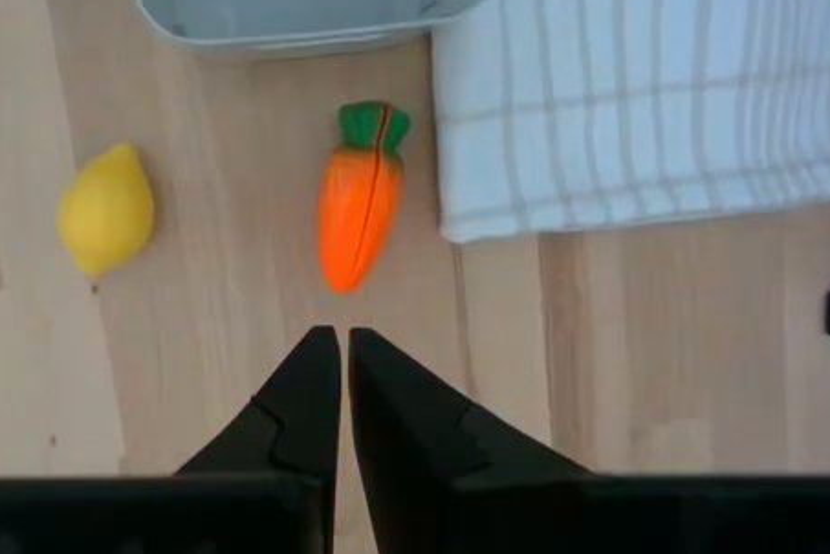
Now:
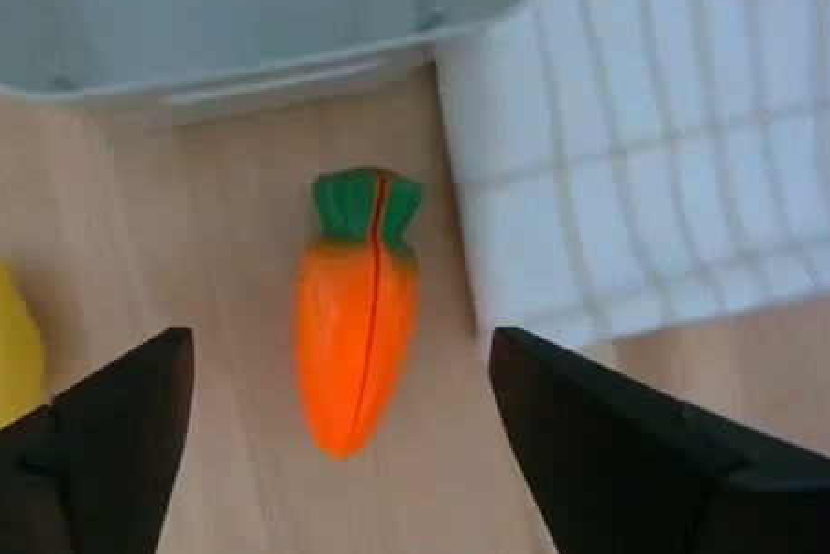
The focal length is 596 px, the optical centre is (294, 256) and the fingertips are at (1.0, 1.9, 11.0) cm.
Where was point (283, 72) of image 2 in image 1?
[328, 39]
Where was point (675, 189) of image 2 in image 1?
[588, 135]
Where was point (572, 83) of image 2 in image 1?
[524, 55]
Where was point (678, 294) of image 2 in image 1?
[580, 207]
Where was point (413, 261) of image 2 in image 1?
[401, 164]
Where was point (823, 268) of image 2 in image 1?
[683, 200]
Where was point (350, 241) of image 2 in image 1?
[361, 148]
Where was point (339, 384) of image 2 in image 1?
[345, 240]
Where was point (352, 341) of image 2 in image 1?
[356, 214]
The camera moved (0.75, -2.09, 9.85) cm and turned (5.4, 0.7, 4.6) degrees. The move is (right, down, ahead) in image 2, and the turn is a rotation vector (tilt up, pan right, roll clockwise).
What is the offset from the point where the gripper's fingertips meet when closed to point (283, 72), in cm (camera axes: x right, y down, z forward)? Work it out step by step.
In image 1: (328, 39)
Lens distortion: small, but the point shifts too little to triangulate reliably
Depth ≈ 13.0 cm
Right of the camera = (x − centre x) × depth ÷ focal length = (283 − 294) × 13.0 ÷ 596 = -0.2 cm
Down from the camera = (y − centre y) × depth ÷ focal length = (72 − 256) × 13.0 ÷ 596 = -4.0 cm
From the fingertips = (right, down, depth) − fingertips = (-0.2, -4.0, 13.0) − (1.0, 1.9, 11.0) = (-1.2, -5.9, 2.0) cm
Would the fingertips close on that exact spot? no
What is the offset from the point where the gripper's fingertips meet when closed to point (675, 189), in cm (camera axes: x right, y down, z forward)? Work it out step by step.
In image 1: (588, 135)
Lens distortion: small
With the camera's turn undone = (588, 135) rotated by (-5.4, -0.7, -4.6) degrees = (566, 171)
Disparity in x = 566 − 675 = -109 px
Pixels from centre = 566 − 294 = 272 px
Depth = (focal length × move right − pixels from centre × move ahead) ÷ disparity = (596 × 0.75 − 272 × 9.85) ÷ (-109) = (447 − 2679.2) ÷ (-109) = -2232.2 ÷ (-109) = 20.5 cm
Right of the camera ≈ 13.3 cm
Down from the camera ≈ -2.3 cm
From the fingertips = (right, down, depth) − fingertips = (13.3, -2.3, 20.5) − (1.0, 1.9, 11.0) = (12.3, -4.2, 9.5) cm
Would the fingertips close on that exact spot? no
